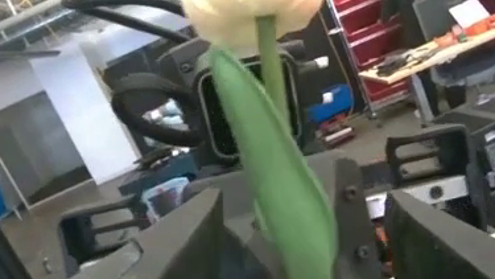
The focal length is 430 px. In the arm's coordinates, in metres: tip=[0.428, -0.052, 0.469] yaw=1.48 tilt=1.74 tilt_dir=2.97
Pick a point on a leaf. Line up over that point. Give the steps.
Leaf: at (279, 196)
Spot straight below the gripper: (308, 204)
Gap right in the image ≈ -0.005 m
Gap up in the image ≈ -0.010 m
Image right, in the arm's axes = (cos(yaw), sin(yaw)) = (cos(1.48), sin(1.48)) = (0.091, 0.996)
Image up, in the arm's axes = (-sin(yaw), cos(yaw)) = (-0.996, 0.091)
Move = gap right · image right + gap up · image up = -0.005 · (0.091, 0.996) + (-0.010) · (-0.996, 0.091) = (0.010, -0.006) m
New position = tip + move = (0.428, -0.052) + (0.010, -0.006) = (0.438, -0.058) m
Distance to move = √(0.010² + (-0.006)²) = 0.012 m
Lined up before moving (within 0.02 m)? 0.012 < 0.02, so yes
